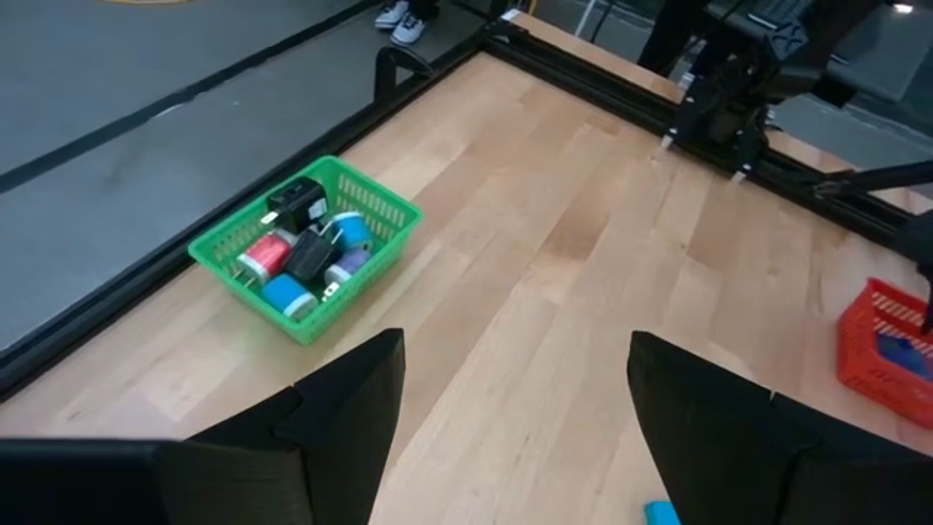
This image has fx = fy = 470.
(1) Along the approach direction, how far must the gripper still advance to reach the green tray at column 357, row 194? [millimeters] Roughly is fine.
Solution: approximately 338 millimeters
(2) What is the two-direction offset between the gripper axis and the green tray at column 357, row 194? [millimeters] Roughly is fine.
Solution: 116 millimeters left, 31 millimeters down
